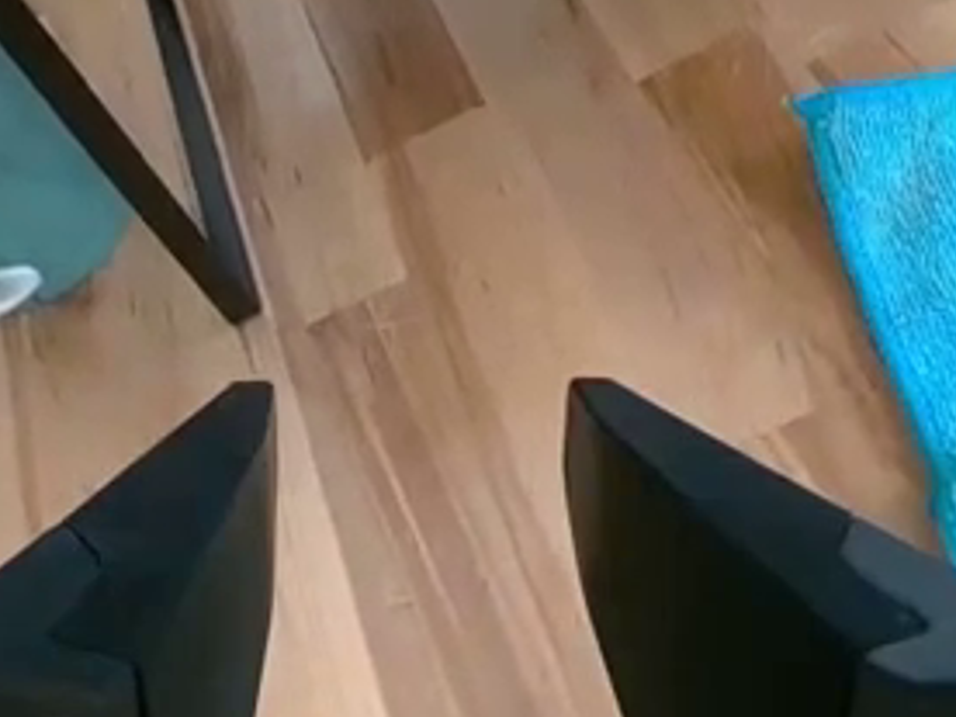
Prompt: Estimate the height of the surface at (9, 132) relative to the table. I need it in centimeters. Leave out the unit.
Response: 6.9

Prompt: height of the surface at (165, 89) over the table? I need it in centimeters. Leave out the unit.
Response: 0.0

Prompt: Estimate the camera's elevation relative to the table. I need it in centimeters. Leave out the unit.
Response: 28.1

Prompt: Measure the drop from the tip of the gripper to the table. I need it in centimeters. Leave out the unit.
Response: 18.3

